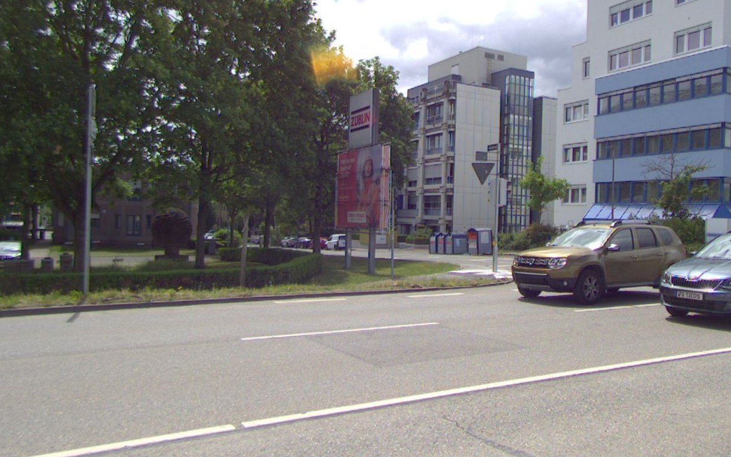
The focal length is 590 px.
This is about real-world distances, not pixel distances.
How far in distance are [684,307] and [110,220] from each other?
1824 inches

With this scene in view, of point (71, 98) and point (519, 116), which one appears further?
point (519, 116)

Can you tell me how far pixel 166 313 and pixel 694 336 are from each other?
25.1 ft

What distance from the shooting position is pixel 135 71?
1737 cm

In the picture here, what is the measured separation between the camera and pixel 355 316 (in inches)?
361

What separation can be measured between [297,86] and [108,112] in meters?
9.66

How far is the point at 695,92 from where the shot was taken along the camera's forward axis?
41714mm

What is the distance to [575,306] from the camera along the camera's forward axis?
10.4m

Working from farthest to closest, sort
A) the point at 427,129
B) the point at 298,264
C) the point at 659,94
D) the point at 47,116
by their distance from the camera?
the point at 427,129
the point at 659,94
the point at 298,264
the point at 47,116

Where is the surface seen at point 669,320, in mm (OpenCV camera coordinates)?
(4713, 1370, 9009)

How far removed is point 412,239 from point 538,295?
52.8 metres

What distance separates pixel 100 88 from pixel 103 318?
387 inches

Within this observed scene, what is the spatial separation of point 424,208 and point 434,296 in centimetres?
6063

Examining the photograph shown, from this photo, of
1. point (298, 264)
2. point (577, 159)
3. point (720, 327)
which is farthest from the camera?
point (577, 159)

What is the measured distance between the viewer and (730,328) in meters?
8.30

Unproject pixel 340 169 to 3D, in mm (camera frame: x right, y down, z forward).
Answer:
(-1011, -2352, 24264)

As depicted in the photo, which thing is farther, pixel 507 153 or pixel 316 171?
pixel 507 153

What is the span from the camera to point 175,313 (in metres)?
9.29

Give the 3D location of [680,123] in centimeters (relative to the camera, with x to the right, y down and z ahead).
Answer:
(2333, -744, 4273)

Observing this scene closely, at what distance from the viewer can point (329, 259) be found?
26342 mm

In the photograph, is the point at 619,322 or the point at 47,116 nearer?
the point at 619,322

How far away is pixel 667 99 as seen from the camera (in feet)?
143

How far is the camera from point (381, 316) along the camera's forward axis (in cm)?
918
